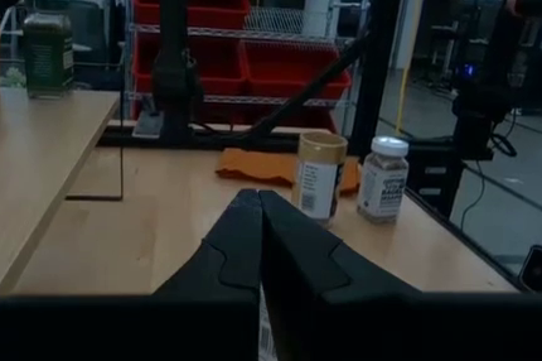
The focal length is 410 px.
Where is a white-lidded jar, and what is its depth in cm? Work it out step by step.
Location: (385, 176)
Edges: (376, 221), (391, 137)
Apparent size = √((391 − 376)² + (221 − 137)²) = 85 px
True size ≈ 11.2 cm
Distance = focal length × true size / apparent size = 410 × 11.2 / 85 = 54.0 cm
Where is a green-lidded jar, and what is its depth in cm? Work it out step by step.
Location: (48, 27)
Edges: (45, 0), (50, 97)
Apparent size = √((50 − 45)² + (97 − 0)²) = 97 px
True size ≈ 10.3 cm
Distance = focal length × true size / apparent size = 410 × 10.3 / 97 = 43.5 cm
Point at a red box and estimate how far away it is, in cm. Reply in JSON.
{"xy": [286, 65], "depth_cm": 240.6}
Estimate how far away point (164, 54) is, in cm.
71.5
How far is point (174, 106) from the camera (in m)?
0.755
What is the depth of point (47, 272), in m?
0.400
